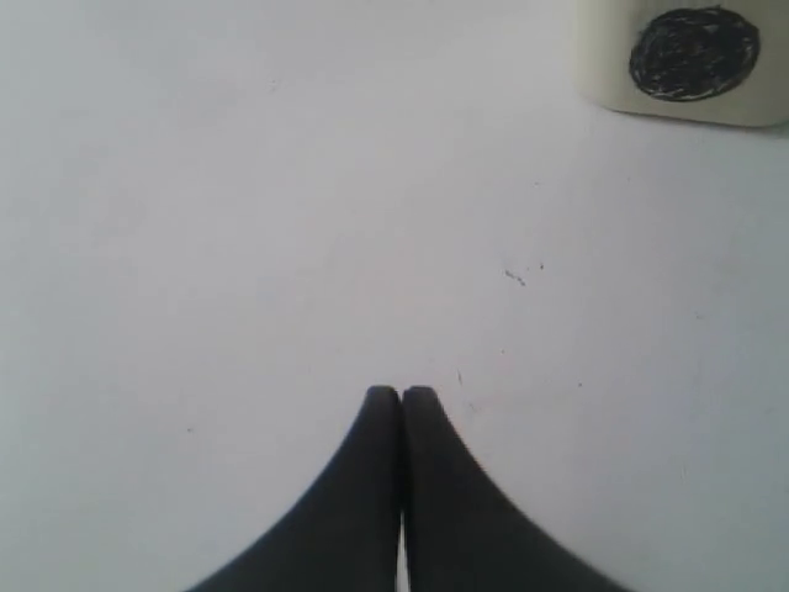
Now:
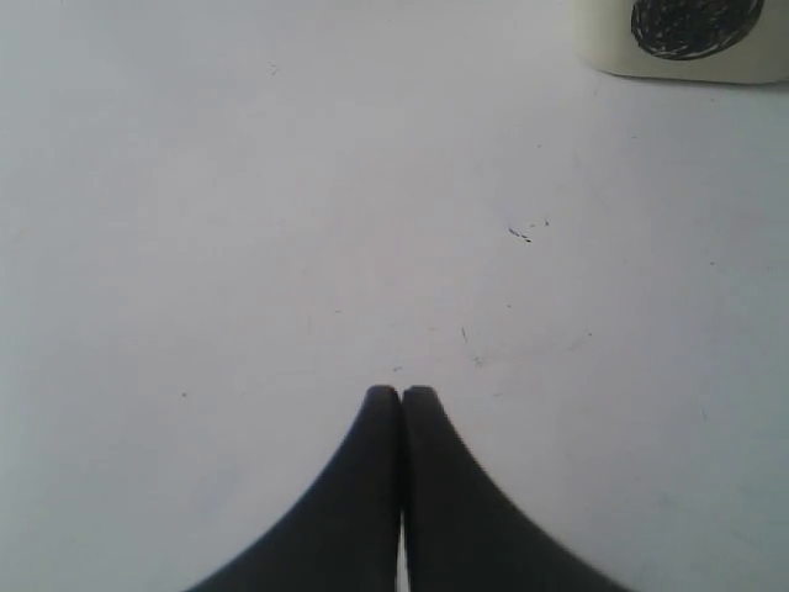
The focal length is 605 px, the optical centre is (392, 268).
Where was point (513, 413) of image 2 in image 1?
[504, 462]
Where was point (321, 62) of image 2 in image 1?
[325, 81]
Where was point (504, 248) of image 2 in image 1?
[500, 290]
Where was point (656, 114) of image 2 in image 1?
[650, 153]
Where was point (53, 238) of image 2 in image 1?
[63, 262]
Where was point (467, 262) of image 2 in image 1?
[465, 303]
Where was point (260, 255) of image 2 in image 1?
[265, 288]
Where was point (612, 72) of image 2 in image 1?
[609, 107]
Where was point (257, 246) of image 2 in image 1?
[262, 278]
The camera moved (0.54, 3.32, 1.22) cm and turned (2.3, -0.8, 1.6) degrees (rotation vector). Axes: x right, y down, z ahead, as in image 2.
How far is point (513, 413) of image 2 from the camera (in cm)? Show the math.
Match in image 1: (504, 462)
Lens distortion: small
Without the rotation = (504, 462) rotated by (-2.3, 0.8, -1.6) degrees = (520, 486)
Disparity in y = 486 − 413 = 73 px
Pixels from centre = 486 − 268 = 218 px
Depth = (focal length × move down − pixels from centre × move ahead) ÷ disparity = (605 × 3.32 − 218 × 1.22) ÷ 73 = (2008.6 − 265.96) ÷ 73 = 1742.64 ÷ 73 = 23.9 cm
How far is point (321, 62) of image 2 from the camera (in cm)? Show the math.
Match in image 1: (325, 81)
Lens distortion: small
Without the rotation = (325, 81) rotated by (-2.3, 0.8, -1.6) degrees = (329, 109)
Disparity in y = 109 − 62 = 47 px
Pixels from centre = 109 − 268 = -159 px
Depth = (focal length × move down − pixels from centre × move ahead) ÷ disparity = (605 × 3.32 − (-159) × 1.22) ÷ 47 = (2008.6 − (-193.98)) ÷ 47 = 2202.58 ÷ 47 = 46.9 cm
